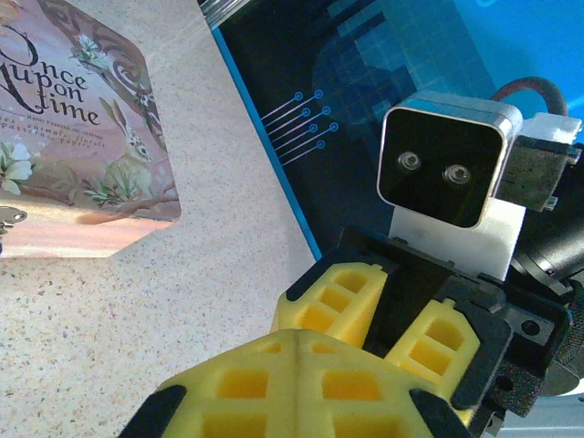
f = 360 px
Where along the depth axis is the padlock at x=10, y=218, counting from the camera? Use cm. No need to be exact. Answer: 18 cm.
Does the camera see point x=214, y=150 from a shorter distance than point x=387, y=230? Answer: Yes.
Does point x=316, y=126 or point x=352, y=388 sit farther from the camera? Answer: Point x=316, y=126.
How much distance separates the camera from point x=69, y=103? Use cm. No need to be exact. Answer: 23 cm.
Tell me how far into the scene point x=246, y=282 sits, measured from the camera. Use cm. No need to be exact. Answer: 47 cm.
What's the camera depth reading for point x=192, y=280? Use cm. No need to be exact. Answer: 38 cm.
